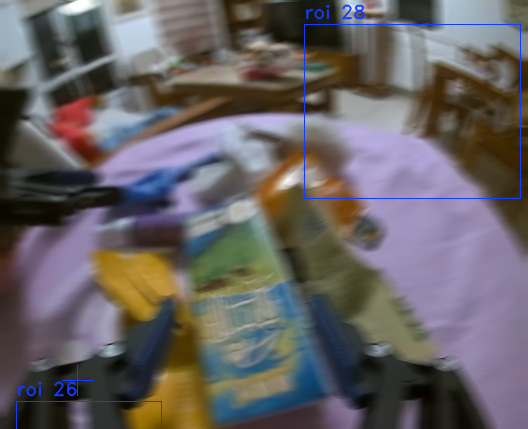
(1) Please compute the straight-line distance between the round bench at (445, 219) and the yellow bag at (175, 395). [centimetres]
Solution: 25.7 cm.
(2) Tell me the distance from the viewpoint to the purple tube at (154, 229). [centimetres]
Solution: 17.7 cm.
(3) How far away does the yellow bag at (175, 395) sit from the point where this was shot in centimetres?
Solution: 10.8 cm.
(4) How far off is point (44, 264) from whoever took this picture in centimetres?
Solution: 19.1 cm.
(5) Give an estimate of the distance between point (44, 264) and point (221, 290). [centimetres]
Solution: 22.3 cm.
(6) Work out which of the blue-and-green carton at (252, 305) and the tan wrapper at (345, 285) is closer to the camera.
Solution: The blue-and-green carton.
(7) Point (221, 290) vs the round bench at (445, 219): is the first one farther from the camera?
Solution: Nope.
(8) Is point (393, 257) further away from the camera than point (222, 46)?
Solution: Nope.
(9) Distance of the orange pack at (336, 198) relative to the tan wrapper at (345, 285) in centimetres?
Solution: 8.2 cm.
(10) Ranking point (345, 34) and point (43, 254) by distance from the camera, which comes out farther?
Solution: Point (345, 34).
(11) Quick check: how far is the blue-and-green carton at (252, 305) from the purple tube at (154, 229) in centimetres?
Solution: 10.7 cm.
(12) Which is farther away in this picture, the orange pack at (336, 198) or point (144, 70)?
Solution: Point (144, 70).
